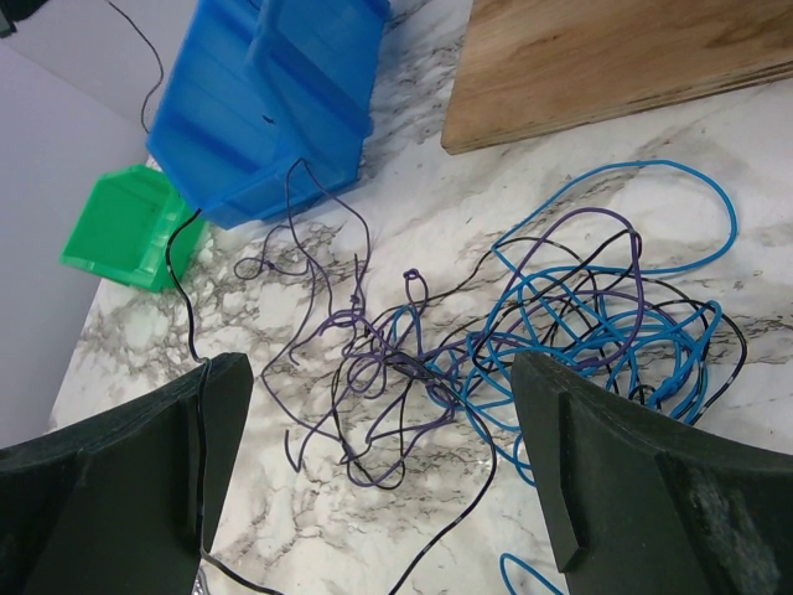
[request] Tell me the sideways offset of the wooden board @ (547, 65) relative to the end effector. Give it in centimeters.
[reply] right: 9.4 centimetres
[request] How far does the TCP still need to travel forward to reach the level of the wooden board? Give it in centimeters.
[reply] 20.6 centimetres
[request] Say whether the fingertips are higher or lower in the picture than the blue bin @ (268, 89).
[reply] lower
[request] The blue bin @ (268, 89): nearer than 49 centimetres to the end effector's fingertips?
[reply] yep
